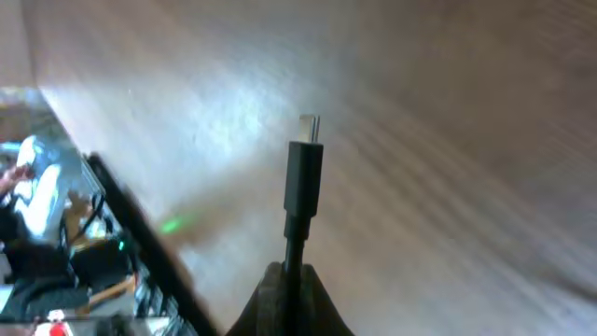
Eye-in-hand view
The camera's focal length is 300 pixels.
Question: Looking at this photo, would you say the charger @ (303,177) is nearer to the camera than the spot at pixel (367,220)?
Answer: yep

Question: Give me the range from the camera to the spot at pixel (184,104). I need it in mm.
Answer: 307 mm

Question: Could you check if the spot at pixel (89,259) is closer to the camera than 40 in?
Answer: yep

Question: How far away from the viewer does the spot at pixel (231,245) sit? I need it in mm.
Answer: 305 mm

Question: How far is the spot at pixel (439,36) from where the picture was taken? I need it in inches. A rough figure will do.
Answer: 6 in

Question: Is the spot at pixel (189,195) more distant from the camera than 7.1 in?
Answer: yep

